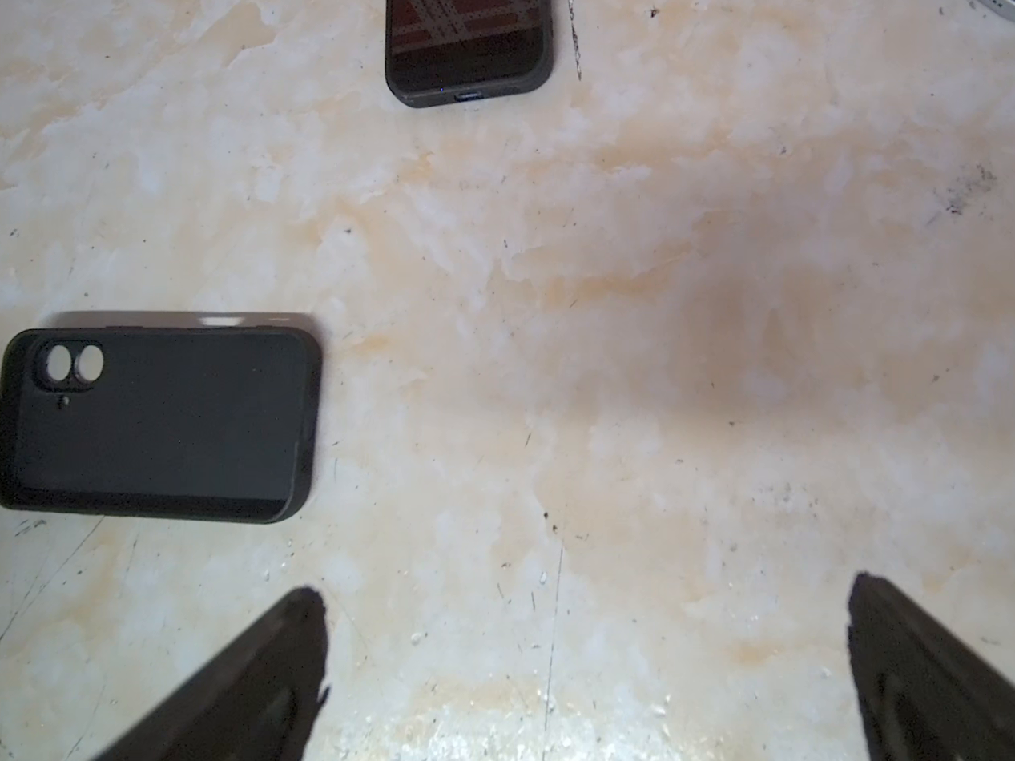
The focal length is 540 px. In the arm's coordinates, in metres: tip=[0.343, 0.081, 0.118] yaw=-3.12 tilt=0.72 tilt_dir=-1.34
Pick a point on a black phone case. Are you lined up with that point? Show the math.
Black phone case: at (190, 431)
Going straight down, the gripper lands at: (632, 540)
Offset right in the image ~ -0.188 m
Offset up in the image ~ 0.038 m
Image right, in the arm's axes = (cos(yaw), sin(yaw)) = (cos(-3.12), sin(-3.12)) = (-1.000, -0.022)
Image up, in the arm's axes = (-sin(yaw), cos(yaw)) = (0.022, -1.000)
Move = offset right * image right + offset up * image up = -0.188 * (-1.000, -0.022) + 0.038 * (0.022, -1.000) = (0.189, -0.034) m
New position = tip + move = (0.343, 0.081) + (0.189, -0.034) = (0.532, 0.047) m
Length of the move = sqrt(0.189**2 + (-0.034)**2) = 0.192 m
Lined up (within 0.02 m)? 0.192 >= 0.02, so no
